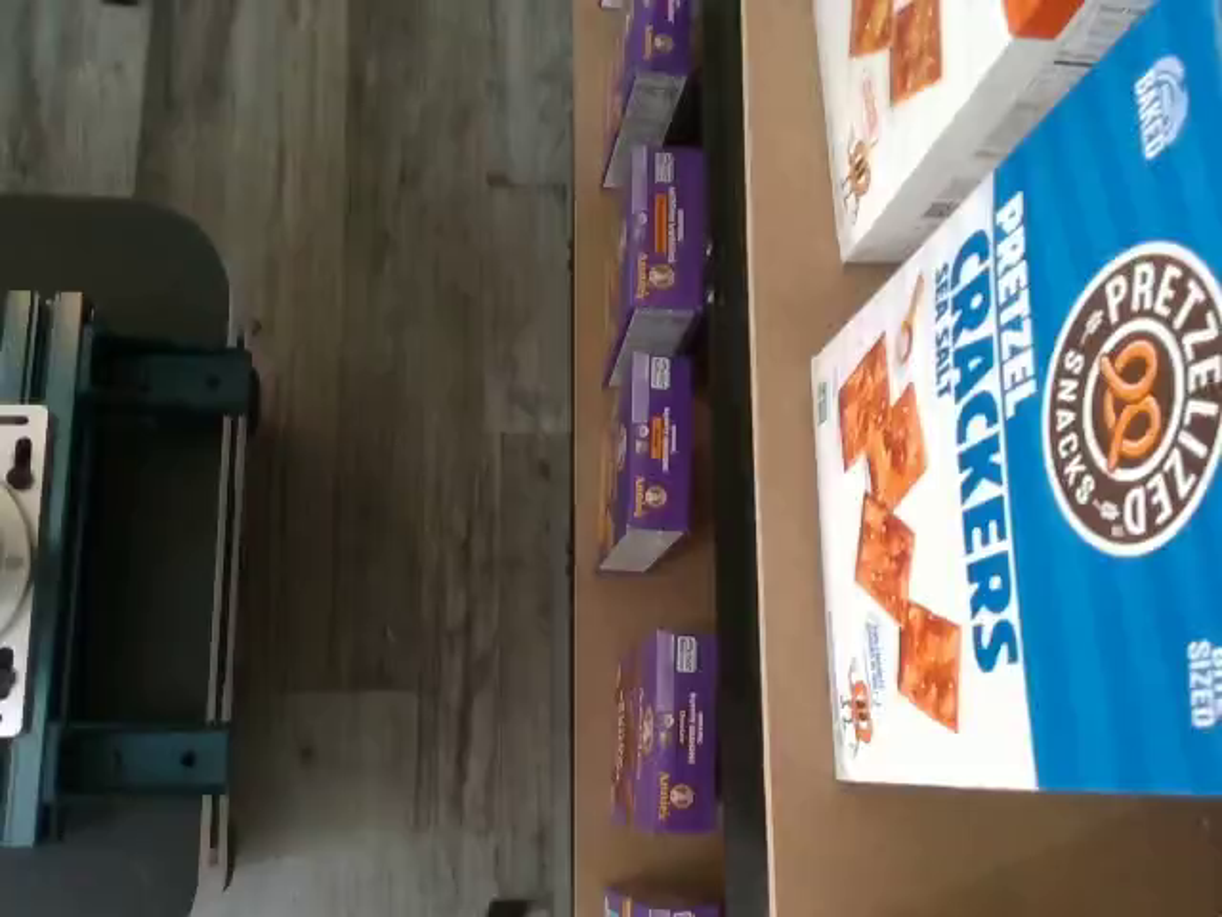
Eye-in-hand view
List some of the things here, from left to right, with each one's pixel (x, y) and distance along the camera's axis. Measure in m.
1. purple snack box: [648, 455]; 0.848 m
2. purple snack box: [655, 63]; 0.921 m
3. purple snack box: [657, 304]; 0.876 m
4. purple snack box: [663, 774]; 0.791 m
5. blue pretzel cracker box: [1018, 440]; 0.249 m

